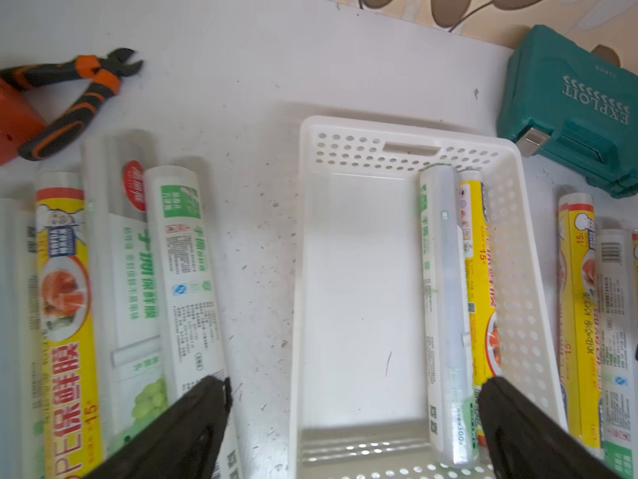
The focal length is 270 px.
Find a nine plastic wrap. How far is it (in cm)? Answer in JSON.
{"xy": [444, 289], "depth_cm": 29.7}
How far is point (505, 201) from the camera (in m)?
0.322
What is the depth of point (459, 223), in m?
0.317
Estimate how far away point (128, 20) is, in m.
0.340
